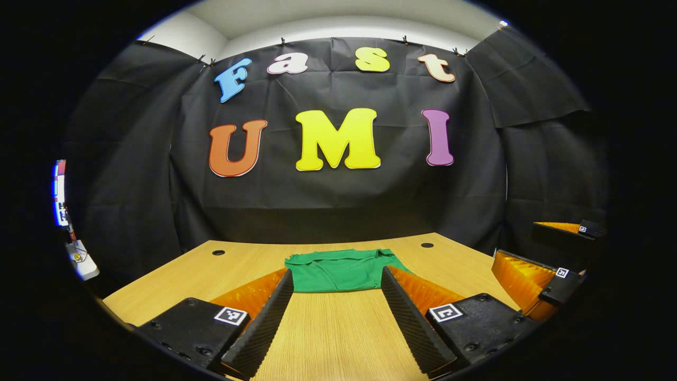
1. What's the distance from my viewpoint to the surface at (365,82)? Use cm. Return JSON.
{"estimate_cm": 62.8}
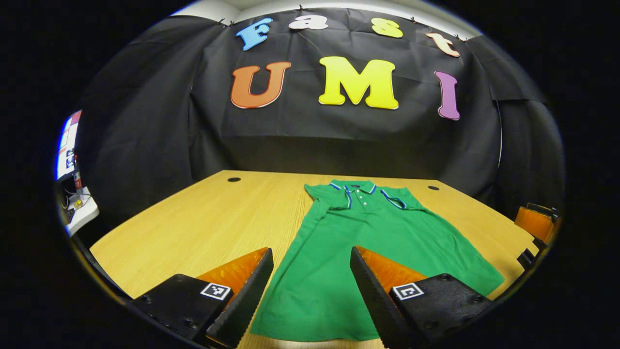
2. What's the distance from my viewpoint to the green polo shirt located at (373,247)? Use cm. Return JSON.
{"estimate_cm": 23.9}
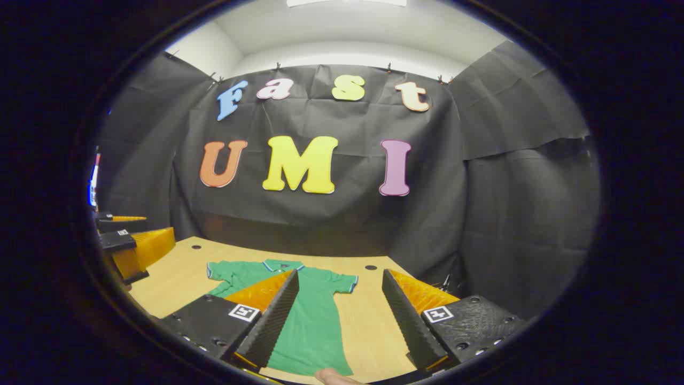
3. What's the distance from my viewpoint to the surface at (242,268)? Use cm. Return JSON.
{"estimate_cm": 52.9}
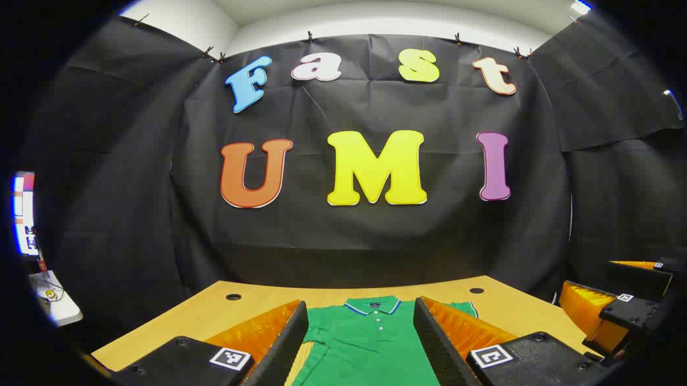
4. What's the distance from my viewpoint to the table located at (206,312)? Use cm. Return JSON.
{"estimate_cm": 36.4}
